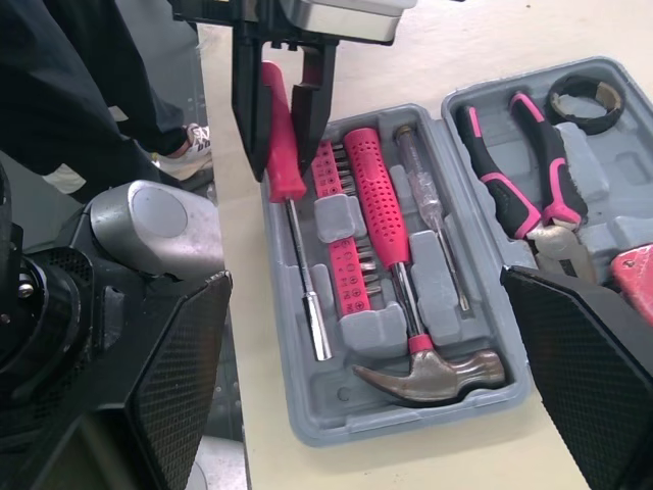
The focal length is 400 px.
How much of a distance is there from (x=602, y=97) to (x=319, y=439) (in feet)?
0.927

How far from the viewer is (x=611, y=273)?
21.5cm

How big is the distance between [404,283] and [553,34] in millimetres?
248

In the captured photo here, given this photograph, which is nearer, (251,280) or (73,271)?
(251,280)

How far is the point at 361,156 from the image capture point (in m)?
0.267

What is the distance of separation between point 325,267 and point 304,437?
92mm

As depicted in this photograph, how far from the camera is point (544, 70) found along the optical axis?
26.9 centimetres

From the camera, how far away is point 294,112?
221 mm

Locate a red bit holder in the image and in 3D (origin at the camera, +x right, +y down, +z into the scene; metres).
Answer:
(349, 277), at (0.012, 0.019, 0.232)

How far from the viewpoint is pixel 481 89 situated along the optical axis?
27.4cm

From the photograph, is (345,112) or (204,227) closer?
(345,112)

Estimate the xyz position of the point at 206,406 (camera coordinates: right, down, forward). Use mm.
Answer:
(-25, 33, 81)

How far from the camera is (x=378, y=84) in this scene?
0.317m

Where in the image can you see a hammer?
(428, 374)

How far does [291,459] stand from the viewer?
8.17 inches

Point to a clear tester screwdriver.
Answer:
[429,204]

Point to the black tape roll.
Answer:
(585, 99)

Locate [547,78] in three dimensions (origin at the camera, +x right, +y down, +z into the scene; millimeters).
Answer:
(149, -113, 270)

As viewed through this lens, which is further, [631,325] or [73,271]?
[73,271]

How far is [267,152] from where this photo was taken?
214 mm

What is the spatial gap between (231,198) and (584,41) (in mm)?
296
